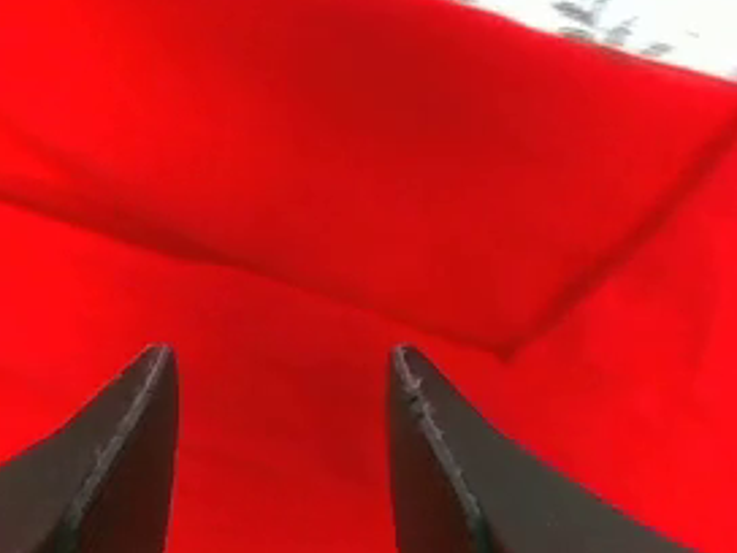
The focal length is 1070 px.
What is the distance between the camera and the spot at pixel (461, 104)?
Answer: ~17.8cm
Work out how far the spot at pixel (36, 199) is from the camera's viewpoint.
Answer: ~18.9cm
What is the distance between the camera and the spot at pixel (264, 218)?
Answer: ~18.7cm
